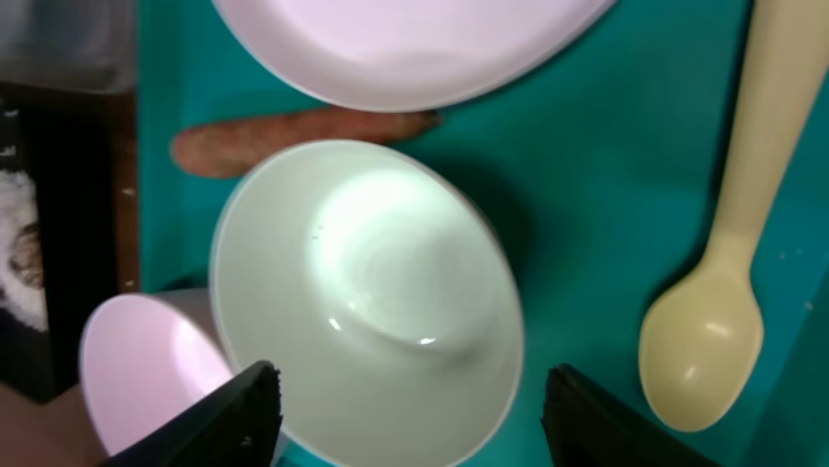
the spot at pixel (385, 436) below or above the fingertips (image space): below
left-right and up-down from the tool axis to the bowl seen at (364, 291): left: 0.8 inches; down: 1.1 inches
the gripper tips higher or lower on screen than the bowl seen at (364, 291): lower
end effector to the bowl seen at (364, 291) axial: 3.3 inches
